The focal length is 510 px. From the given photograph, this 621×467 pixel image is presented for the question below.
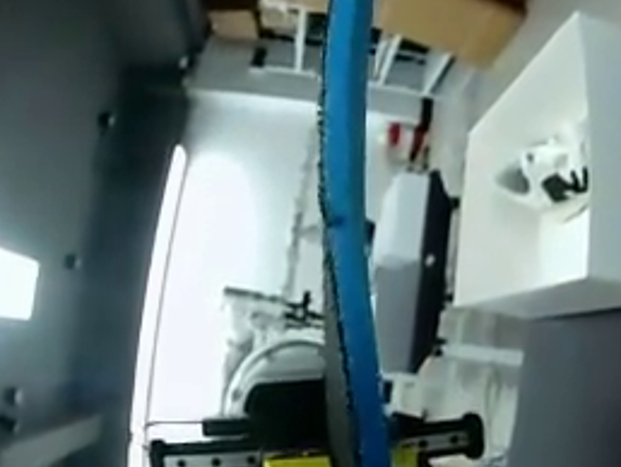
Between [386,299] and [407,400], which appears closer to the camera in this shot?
[386,299]

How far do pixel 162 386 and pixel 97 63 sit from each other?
3126 millimetres

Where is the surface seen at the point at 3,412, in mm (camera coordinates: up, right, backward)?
(-1267, -2449, -3298)

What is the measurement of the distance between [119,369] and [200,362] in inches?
33.01

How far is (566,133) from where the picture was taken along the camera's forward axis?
1.917 ft

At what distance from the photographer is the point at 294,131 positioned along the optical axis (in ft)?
16.54

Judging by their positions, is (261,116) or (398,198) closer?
(398,198)

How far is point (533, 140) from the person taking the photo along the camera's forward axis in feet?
2.28

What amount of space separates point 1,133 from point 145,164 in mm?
1878

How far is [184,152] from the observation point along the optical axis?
197.63 inches

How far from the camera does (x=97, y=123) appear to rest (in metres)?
4.60

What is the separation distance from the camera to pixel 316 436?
20.5 cm

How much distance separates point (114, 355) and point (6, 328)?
4.541 ft

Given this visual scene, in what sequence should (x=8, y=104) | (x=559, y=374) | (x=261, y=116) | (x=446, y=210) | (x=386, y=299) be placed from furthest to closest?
(x=261, y=116)
(x=8, y=104)
(x=386, y=299)
(x=446, y=210)
(x=559, y=374)

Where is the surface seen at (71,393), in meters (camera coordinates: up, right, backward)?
(-1.452, -2.374, -4.417)

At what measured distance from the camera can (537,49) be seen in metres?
2.71

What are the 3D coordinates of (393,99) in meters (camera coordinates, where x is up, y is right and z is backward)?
(1.416, 0.833, -5.178)

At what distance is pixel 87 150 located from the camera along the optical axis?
4514 millimetres

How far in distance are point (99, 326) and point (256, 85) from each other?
2.86 m

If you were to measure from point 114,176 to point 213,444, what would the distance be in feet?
16.85

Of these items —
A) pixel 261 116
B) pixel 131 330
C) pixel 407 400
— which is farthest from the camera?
pixel 261 116

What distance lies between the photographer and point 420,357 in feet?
5.23

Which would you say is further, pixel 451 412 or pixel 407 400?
pixel 407 400
